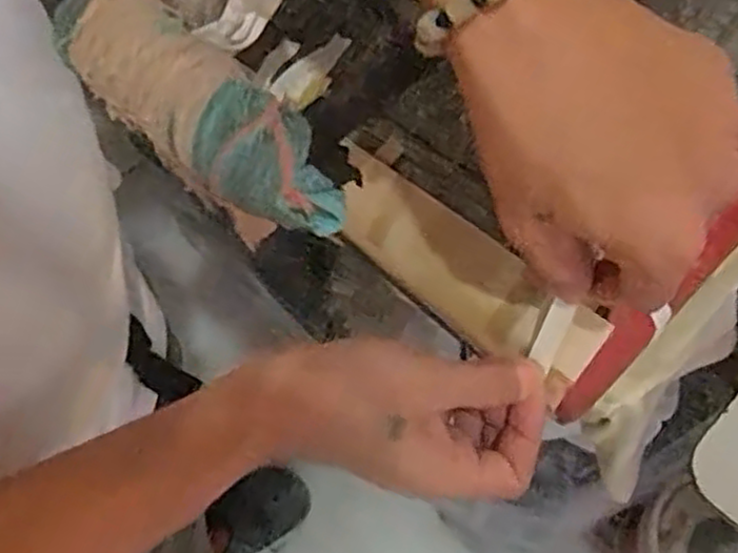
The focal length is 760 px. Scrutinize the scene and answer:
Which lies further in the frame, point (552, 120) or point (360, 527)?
point (360, 527)

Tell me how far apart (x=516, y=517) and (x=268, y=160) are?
78.4cm

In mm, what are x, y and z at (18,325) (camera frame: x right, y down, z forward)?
(-156, 22, 343)

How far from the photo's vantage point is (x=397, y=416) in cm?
32.3

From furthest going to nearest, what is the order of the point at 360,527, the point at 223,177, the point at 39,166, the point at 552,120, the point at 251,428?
the point at 360,527, the point at 39,166, the point at 251,428, the point at 223,177, the point at 552,120

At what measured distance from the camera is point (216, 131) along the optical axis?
285 millimetres

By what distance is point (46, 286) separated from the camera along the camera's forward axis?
35.8cm

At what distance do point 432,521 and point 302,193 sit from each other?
1.003 m

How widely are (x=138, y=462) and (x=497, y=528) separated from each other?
0.758 m

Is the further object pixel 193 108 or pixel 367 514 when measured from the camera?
pixel 367 514

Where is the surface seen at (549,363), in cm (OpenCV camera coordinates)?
(8.3, 4.0, 35.2)

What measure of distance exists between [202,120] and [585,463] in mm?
717

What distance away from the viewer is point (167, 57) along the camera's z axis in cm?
29.9

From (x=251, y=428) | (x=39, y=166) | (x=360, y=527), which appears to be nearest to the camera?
(x=251, y=428)

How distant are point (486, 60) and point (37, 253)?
0.227 m

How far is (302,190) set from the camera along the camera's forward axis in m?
0.294

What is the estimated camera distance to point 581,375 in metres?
0.358

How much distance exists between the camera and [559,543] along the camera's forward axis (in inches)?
44.90

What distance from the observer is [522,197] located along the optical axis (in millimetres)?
260

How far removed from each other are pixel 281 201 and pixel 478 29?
101 millimetres

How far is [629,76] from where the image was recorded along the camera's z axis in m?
0.247

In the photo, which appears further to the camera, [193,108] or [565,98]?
[193,108]

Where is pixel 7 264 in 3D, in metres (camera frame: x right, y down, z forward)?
(-0.155, -0.005, 0.332)
